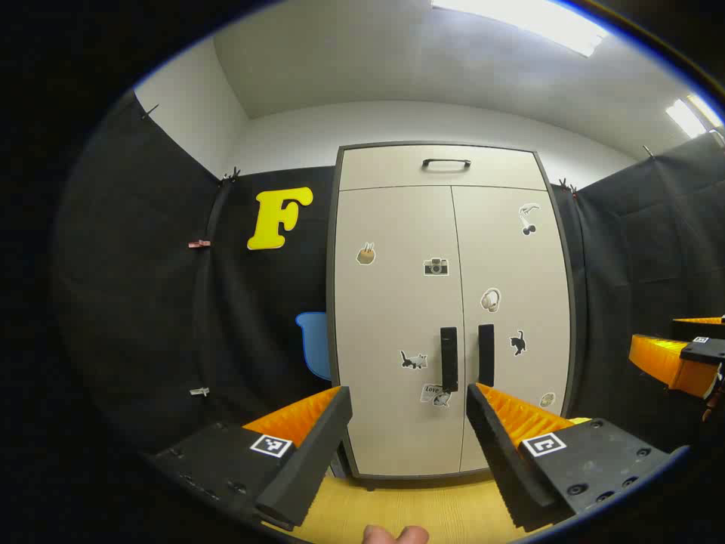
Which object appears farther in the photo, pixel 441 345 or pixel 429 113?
pixel 429 113

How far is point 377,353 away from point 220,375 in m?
0.79

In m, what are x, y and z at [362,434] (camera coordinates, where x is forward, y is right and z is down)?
(0.426, -0.020, 0.405)

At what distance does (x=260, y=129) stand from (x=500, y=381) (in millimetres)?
2354

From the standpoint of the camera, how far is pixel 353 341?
45.3cm

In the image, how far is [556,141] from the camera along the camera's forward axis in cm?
134.6

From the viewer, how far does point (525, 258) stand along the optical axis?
0.42 metres

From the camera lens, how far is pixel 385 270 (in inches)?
18.45

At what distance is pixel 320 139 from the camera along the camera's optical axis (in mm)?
1552

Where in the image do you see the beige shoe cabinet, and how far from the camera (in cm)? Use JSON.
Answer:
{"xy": [446, 317], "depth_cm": 43.0}

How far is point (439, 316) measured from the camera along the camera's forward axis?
0.43 metres

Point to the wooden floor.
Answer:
(418,505)

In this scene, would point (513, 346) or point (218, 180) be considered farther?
point (218, 180)

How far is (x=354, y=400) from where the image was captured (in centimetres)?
43.6

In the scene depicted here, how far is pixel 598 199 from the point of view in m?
0.74

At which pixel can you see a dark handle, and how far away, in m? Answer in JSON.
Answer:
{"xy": [446, 162], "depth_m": 0.507}

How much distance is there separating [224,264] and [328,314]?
2.233ft

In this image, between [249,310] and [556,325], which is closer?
[556,325]

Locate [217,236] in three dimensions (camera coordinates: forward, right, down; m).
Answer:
(0.918, -0.648, -0.172)

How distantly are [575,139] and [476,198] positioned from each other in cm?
235.1
